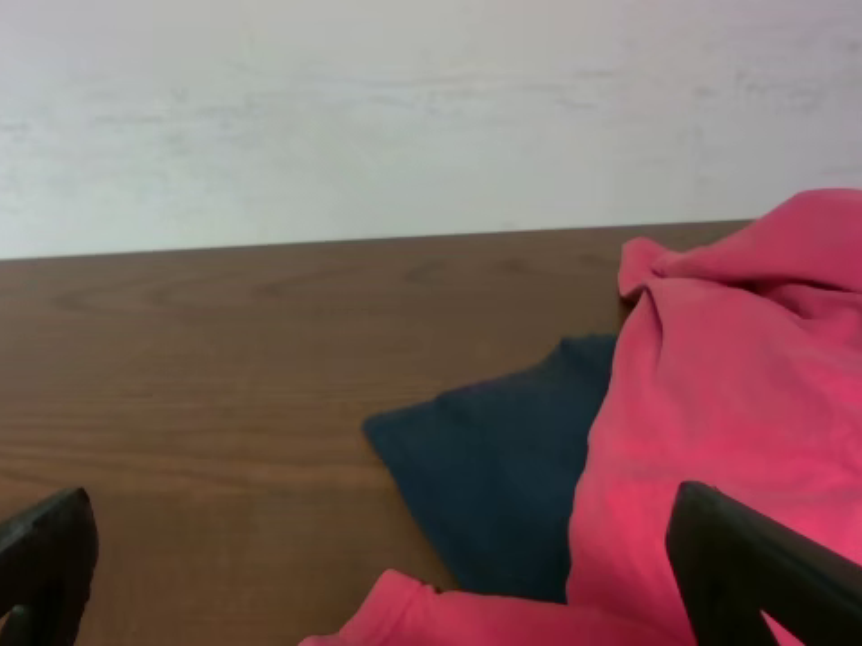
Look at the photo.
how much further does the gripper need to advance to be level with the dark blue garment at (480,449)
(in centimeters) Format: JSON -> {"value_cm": 20.2}
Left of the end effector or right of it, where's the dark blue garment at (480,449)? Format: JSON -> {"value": "right"}
